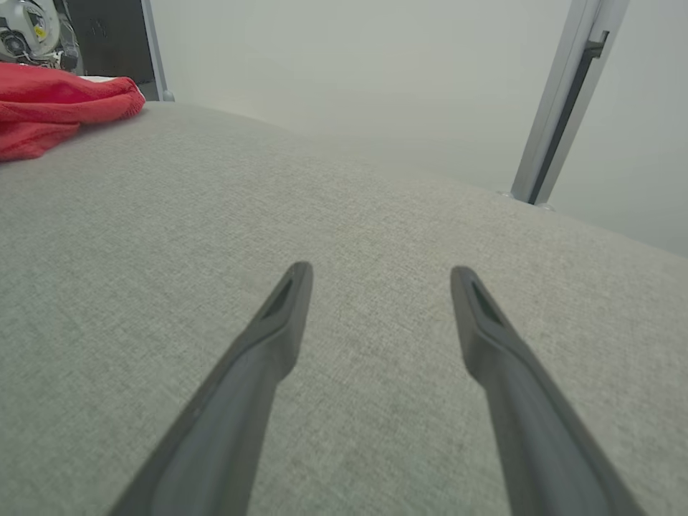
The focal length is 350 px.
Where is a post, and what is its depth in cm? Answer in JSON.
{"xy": [557, 107], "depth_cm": 53.2}
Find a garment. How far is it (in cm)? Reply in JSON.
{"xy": [6, 115], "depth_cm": 26.5}
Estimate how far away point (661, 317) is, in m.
0.191
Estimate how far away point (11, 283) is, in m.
0.167
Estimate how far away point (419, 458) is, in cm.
11.7
